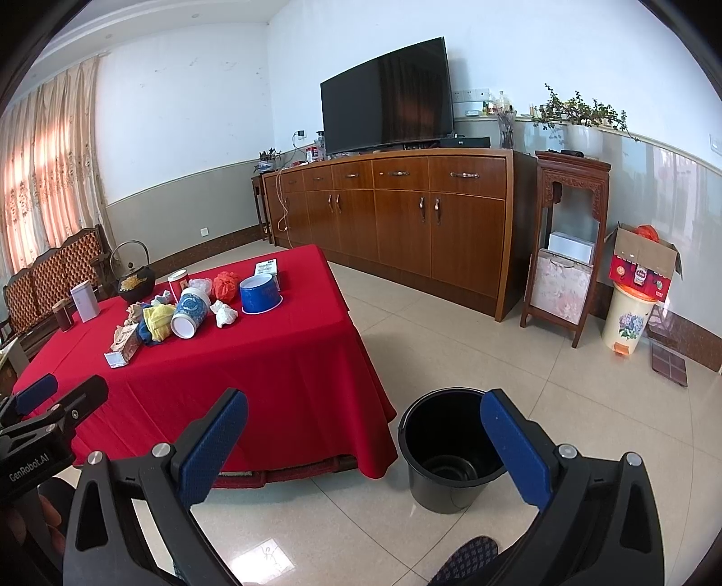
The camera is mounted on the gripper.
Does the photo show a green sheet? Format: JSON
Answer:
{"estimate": false}
Where in the image can you see a black bucket? Format: JSON
Answer:
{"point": [451, 451]}
What's the distance to the surface at [274, 130] from the camera position? Use mm. Format: JSON
Answer:
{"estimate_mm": 2604}
Is the surface at [560, 327] farther from the camera than the surface at [221, 203]? Format: JSON
Answer:
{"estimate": false}
Find a wooden stand. Give the pixel, then the depth in mm. Format: JSON
Answer:
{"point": [566, 244], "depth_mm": 965}
